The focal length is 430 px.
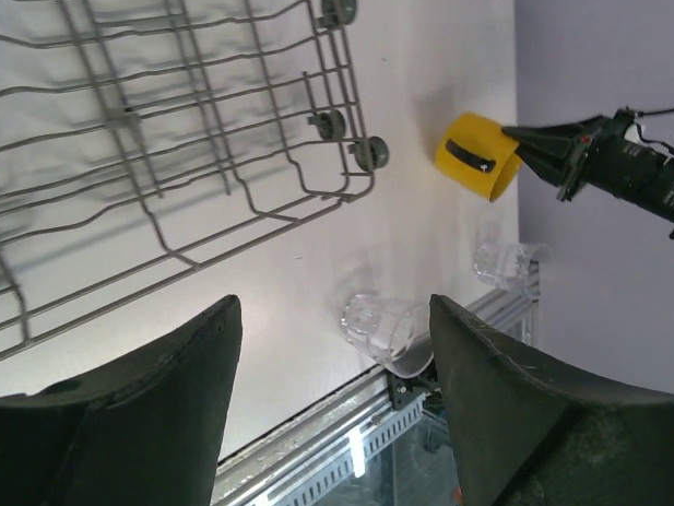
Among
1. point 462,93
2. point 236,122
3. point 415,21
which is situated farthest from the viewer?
point 462,93

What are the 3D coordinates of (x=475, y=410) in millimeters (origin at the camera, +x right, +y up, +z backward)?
(32, -36, -96)

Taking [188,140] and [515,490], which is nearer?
[515,490]

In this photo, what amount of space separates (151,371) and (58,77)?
30.5 cm

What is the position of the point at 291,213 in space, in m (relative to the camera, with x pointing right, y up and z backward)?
(-0.047, 0.040, -0.439)

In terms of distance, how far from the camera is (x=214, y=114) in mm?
370

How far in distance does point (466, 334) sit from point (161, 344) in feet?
0.24

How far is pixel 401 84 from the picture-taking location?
508 millimetres

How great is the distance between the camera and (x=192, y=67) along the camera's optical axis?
351mm

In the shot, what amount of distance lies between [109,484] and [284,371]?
41.0cm

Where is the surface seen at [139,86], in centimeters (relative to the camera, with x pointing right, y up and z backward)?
(-15.5, 13.0, -33.1)

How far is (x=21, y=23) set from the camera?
11.09 inches

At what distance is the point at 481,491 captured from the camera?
9.4 cm

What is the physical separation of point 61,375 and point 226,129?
24.2 centimetres

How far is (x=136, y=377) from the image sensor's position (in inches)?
3.11

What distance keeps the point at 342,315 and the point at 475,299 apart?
0.28 m

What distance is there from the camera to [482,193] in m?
0.50

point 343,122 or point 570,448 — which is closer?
point 570,448

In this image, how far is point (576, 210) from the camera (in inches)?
27.85

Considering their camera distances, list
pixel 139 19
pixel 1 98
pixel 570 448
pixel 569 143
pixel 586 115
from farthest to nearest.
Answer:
pixel 586 115 > pixel 569 143 > pixel 139 19 > pixel 1 98 > pixel 570 448

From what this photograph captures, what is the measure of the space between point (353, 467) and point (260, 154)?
1.369 feet

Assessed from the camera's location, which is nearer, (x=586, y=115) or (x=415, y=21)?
(x=415, y=21)

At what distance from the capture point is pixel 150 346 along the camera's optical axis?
9.8 cm
